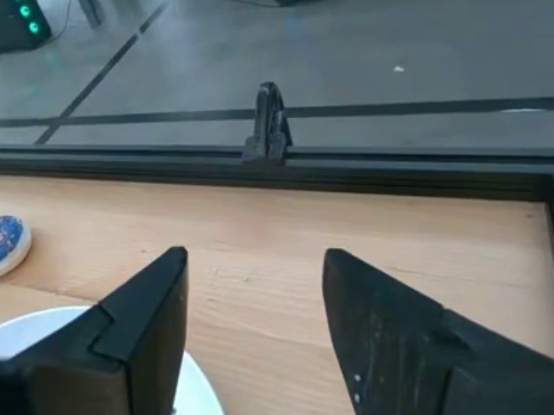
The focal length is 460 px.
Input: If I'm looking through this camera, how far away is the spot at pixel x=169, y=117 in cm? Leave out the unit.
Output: 200.9
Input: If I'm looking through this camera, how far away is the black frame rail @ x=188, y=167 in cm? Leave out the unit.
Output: 31.2
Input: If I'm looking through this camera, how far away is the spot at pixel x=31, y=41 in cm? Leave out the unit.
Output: 307.0
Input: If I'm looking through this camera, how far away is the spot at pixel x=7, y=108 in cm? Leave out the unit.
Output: 243.3
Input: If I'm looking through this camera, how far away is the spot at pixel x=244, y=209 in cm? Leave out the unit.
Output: 28.6
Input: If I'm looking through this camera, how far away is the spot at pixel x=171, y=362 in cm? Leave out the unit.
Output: 8.4
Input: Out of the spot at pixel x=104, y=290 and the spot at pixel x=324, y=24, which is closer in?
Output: spot at pixel x=104, y=290
